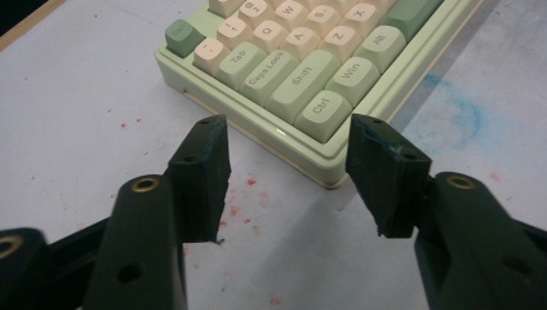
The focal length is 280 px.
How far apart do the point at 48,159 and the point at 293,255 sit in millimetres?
188

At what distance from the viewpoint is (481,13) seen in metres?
0.163

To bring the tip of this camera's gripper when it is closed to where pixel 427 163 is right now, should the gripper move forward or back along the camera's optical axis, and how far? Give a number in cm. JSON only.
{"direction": "back", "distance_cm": 3.4}

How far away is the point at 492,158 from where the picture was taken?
0.125 meters

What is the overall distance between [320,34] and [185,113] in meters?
0.099

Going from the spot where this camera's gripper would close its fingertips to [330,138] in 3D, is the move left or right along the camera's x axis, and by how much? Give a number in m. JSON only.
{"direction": "right", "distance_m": 0.021}

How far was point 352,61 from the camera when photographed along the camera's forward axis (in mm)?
134

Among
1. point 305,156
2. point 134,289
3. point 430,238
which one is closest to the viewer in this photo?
point 134,289

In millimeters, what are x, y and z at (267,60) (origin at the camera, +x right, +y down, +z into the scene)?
(-3, -50, 147)

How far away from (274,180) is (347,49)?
7.6cm

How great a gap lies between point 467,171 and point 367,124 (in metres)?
0.065

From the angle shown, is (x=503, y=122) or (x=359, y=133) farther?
(x=503, y=122)

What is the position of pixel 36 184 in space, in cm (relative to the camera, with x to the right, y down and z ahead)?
(-16.1, 1.9, 18.9)

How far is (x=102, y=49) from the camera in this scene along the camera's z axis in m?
0.250

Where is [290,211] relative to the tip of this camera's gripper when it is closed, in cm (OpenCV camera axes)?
(0.4, 3.2, 2.9)

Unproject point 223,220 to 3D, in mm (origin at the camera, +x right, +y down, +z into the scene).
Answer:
(-26, 33, 143)

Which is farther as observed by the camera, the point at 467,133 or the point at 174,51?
the point at 174,51

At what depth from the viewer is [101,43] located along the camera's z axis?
10.09 inches

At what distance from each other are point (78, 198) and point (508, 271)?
206 mm

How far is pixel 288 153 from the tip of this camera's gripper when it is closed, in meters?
0.030

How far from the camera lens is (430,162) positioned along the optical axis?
74mm

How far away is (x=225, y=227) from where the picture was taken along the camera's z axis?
0.141m

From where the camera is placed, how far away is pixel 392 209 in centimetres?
8.0

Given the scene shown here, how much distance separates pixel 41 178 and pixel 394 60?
0.234m

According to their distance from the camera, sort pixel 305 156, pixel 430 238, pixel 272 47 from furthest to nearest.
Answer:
pixel 272 47 → pixel 305 156 → pixel 430 238

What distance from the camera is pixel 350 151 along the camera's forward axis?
108 mm

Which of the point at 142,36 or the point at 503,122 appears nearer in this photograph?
the point at 503,122
